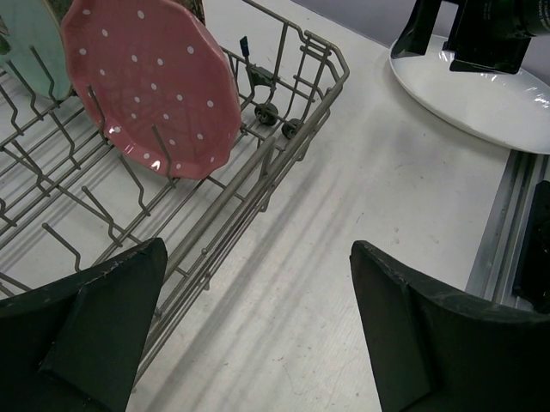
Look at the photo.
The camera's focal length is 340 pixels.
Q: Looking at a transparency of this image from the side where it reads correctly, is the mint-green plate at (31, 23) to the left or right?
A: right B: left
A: B: left
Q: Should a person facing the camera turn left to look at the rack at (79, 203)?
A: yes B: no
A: B: no
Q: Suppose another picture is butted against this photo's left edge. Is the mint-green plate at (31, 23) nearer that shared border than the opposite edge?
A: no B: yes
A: B: yes
